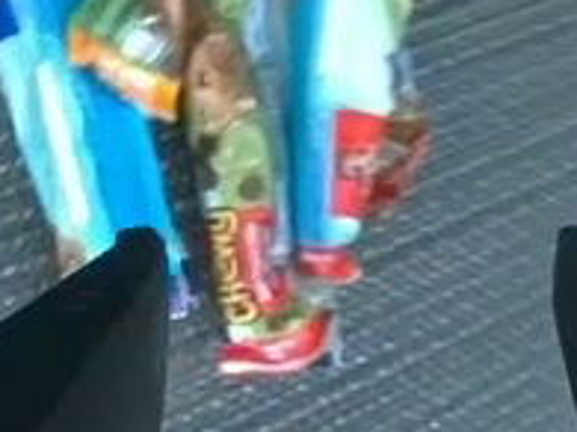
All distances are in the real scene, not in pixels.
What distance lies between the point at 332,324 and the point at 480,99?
0.325ft

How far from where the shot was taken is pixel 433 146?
1.045 feet

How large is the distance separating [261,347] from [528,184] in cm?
11.3

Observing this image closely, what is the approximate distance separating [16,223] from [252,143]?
70 millimetres

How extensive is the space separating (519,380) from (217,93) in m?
0.143

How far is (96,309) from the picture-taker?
0.084m

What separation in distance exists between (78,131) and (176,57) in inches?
1.32

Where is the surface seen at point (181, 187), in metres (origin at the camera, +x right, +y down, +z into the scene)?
(-0.032, -0.009, 0.288)

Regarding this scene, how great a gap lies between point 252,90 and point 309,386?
93 mm

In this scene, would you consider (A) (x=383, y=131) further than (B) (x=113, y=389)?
Yes

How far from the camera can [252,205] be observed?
0.271 metres

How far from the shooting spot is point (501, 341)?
32.5cm

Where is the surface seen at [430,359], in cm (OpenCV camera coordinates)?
(4.6, 4.5, 31.6)

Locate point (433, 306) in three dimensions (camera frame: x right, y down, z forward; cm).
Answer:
(4.7, 2.9, 31.7)

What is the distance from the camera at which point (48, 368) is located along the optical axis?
7.3cm

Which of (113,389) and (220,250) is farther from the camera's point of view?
(220,250)

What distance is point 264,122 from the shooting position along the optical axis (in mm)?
272

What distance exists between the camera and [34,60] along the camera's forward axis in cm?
25.8

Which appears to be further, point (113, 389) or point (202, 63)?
point (202, 63)

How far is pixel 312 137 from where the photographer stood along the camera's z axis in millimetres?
268

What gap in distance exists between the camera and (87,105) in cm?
25.7
